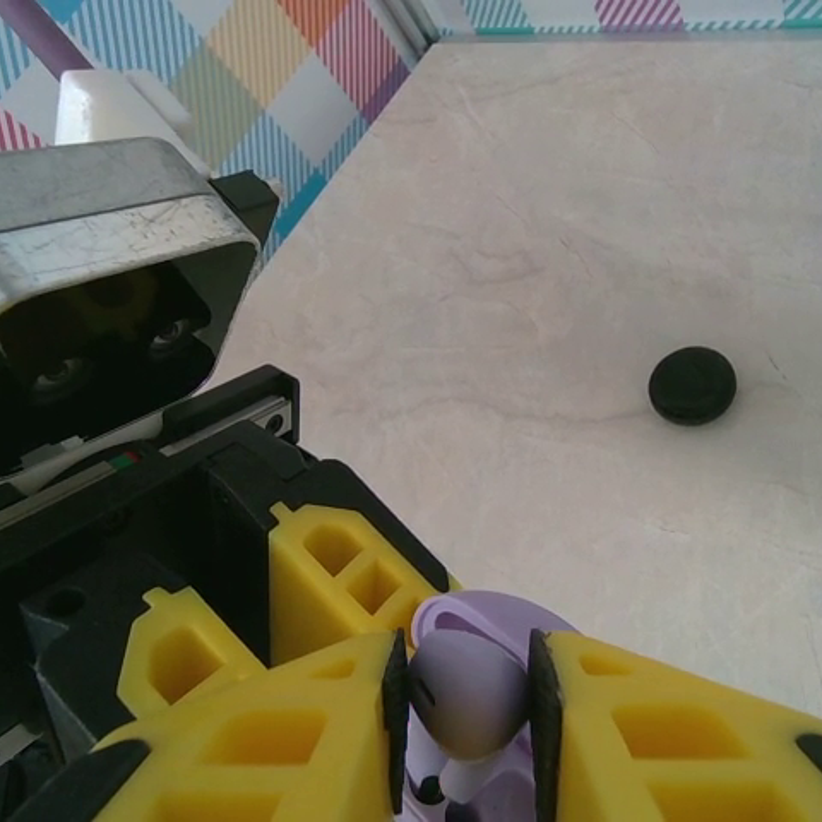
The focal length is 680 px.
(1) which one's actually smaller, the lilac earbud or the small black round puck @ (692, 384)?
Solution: lilac earbud
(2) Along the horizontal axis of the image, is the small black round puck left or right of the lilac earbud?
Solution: right
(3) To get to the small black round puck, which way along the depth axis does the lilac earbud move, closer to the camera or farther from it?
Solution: farther
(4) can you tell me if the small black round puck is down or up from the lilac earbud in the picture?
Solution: up
